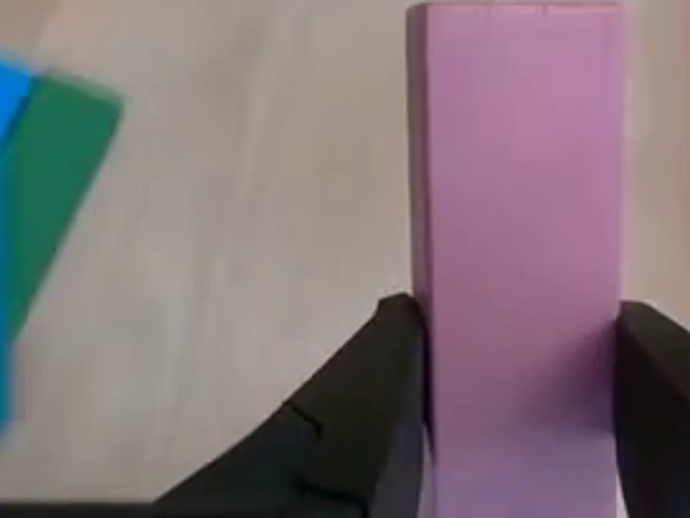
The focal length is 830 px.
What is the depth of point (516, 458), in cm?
10.1
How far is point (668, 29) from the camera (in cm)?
34.5
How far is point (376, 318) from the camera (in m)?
0.098
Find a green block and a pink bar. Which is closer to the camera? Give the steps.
Green block: at (64, 128), depth ≈ 23.3 cm
Pink bar: at (516, 62), depth ≈ 9.4 cm
Compare the depths: 9.4 < 23.3
Closer to the camera: pink bar
